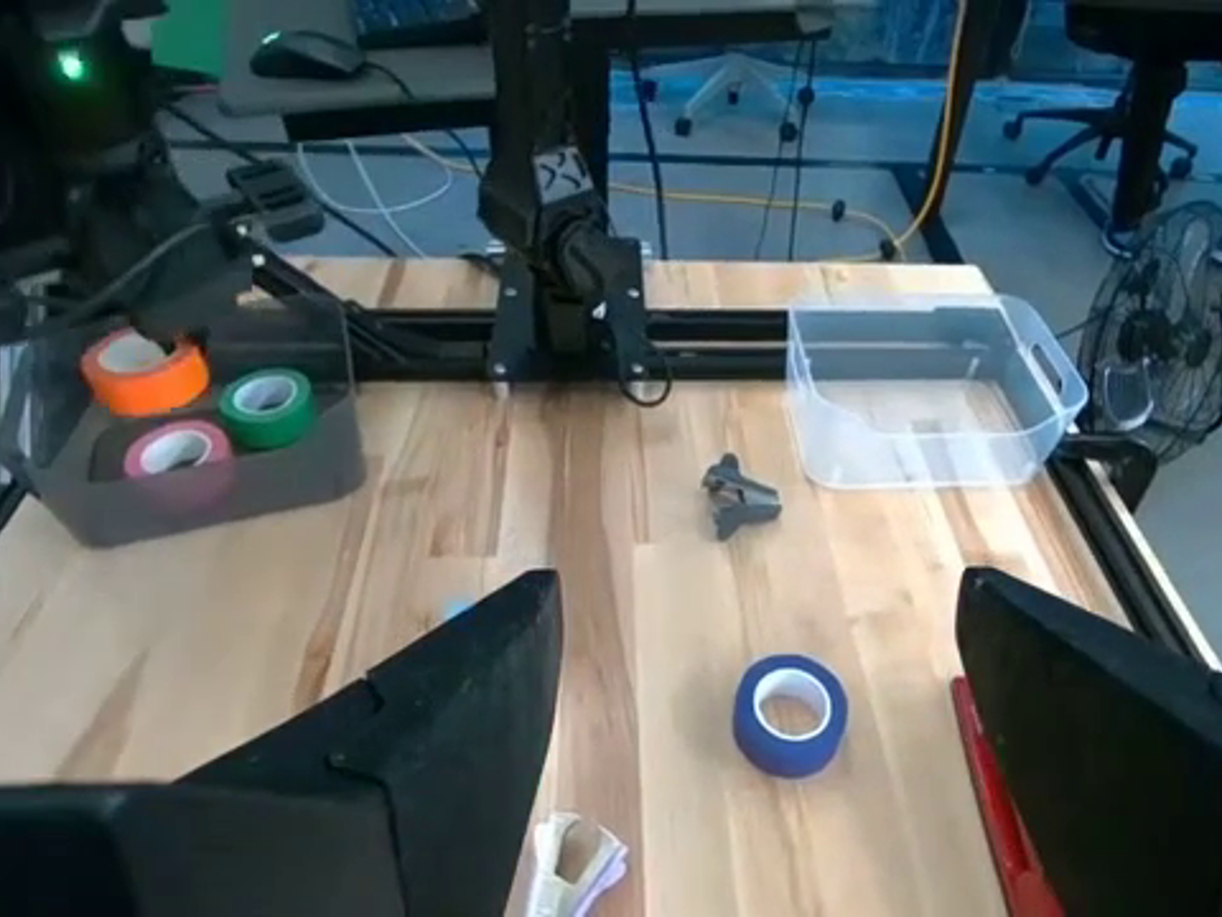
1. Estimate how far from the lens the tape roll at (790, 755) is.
About 432 millimetres.
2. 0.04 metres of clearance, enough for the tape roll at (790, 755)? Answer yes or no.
no
